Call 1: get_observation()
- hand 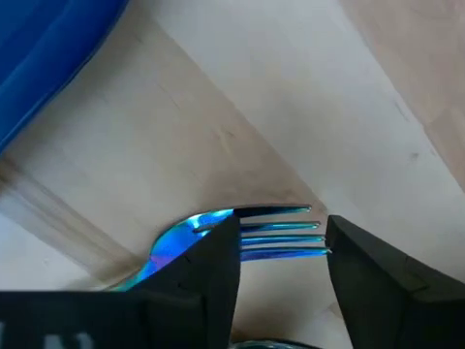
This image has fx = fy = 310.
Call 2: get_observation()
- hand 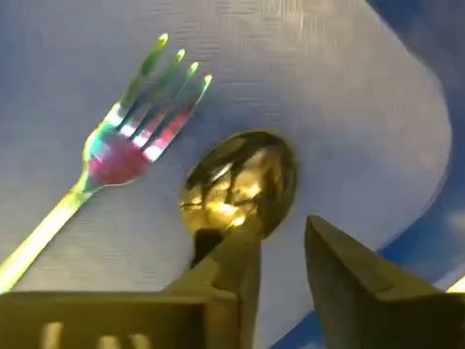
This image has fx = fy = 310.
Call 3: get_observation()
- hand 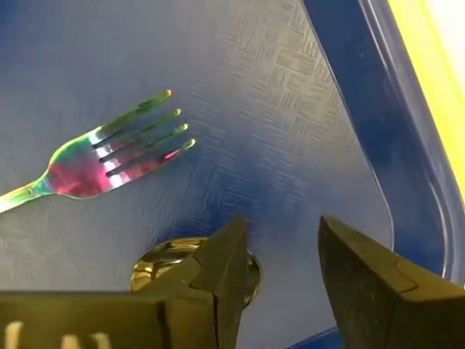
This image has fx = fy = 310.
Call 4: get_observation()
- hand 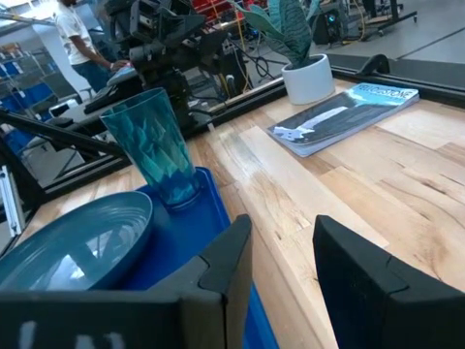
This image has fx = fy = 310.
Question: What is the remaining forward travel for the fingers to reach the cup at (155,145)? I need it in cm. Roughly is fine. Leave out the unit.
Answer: 29

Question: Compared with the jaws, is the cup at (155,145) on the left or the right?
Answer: left

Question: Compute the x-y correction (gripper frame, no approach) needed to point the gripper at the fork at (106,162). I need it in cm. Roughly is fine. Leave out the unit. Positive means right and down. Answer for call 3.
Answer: -7, -1

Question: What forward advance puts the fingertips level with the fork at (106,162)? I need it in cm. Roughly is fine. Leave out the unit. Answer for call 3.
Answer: 3

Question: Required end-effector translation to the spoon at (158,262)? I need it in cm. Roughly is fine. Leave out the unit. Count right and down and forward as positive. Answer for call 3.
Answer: -5, +3, +2

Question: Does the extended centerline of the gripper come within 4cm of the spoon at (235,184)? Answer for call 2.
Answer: Yes

